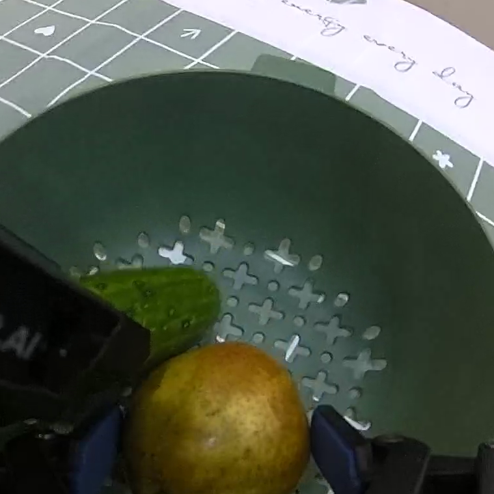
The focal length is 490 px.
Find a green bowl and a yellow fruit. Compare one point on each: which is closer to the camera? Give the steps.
Green bowl: at (346, 260), depth ≈ 20.9 cm
Yellow fruit: at (216, 435), depth ≈ 11.5 cm
Compare the depths: 11.5 < 20.9
Closer: yellow fruit
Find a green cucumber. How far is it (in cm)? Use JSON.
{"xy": [176, 303], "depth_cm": 16.5}
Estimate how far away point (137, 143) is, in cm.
18.6
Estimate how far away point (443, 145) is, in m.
0.276
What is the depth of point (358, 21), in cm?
32.9
